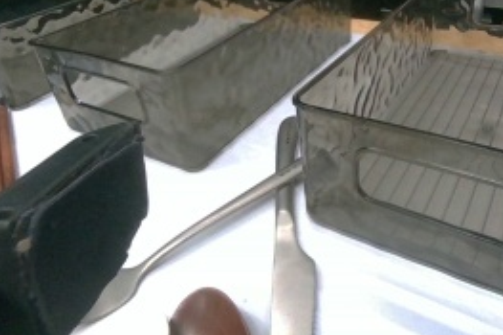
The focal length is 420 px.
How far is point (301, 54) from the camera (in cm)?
37.0
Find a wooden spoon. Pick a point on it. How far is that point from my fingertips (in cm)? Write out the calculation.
Where the fingertips would meet: pixel (338, 138), depth ≈ 11.2 cm
Wooden spoon: pixel (205, 322), depth ≈ 16.9 cm
Ahead = object depth - fingertip depth = 16.9 - 11.2 = 5.7 cm
Right of the fingertips ≈ -4.9 cm
Down from the fingertips ≈ 7.8 cm
Total distance = sqrt(ahead^2 + right^2 + down^2) = sqrt(5.7^2 + (-4.9)^2 + 7.8^2) = 10.8 cm
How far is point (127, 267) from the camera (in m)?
0.220
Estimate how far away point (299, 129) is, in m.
0.202
